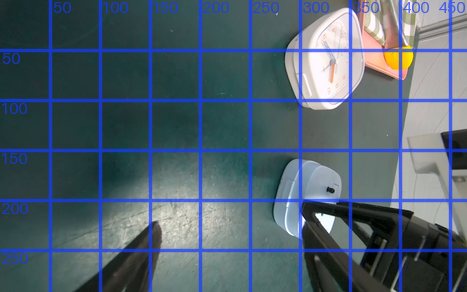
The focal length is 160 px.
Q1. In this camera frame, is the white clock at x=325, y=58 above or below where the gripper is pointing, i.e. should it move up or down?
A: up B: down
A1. A

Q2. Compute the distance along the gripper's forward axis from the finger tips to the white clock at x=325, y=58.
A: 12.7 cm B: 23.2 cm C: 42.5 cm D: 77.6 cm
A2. A

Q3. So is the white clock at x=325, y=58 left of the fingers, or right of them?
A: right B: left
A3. A

